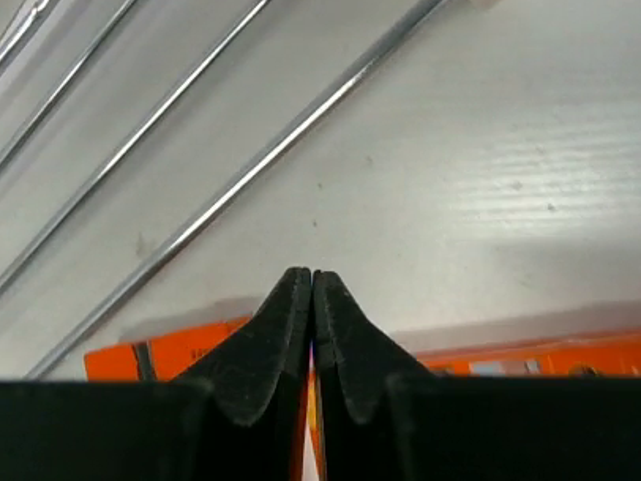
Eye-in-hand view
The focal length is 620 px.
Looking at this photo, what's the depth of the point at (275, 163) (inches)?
12.0 in
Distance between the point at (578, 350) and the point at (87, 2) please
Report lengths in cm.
32.1 cm
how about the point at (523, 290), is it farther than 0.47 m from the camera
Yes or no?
No
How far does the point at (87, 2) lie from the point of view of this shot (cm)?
35.7 cm
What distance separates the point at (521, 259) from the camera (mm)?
255 mm
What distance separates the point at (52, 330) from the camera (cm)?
38.5 cm
